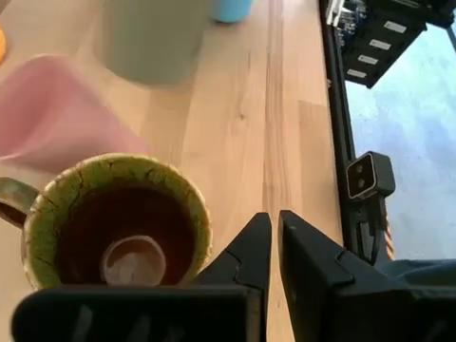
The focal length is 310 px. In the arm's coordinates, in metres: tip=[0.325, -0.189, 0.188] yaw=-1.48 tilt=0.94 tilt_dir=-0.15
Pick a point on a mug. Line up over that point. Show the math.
Mug: pixel (123, 198)
Where the gripper would land: (183, 306)
Offset right in the image ≈ -0.061 m
Offset up in the image ≈ 0.061 m
Image right, in the arm's axes = (cos(yaw), sin(yaw)) = (cos(-1.48), sin(-1.48)) = (0.091, -0.996)
Image up, in the arm's axes = (-sin(yaw), cos(yaw)) = (0.996, 0.091)
Move = offset right · image right + offset up · image up = -0.061 · (0.091, -0.996) + 0.061 · (0.996, 0.091) = (0.055, 0.066) m
Target = tip + move = (0.325, -0.189) + (0.055, 0.066) = (0.380, -0.123) m
Distance to move = √(0.055² + 0.066²) = 0.086 m
Lined up before the move (within 0.02 m)? 0.086 ≥ 0.02, so no
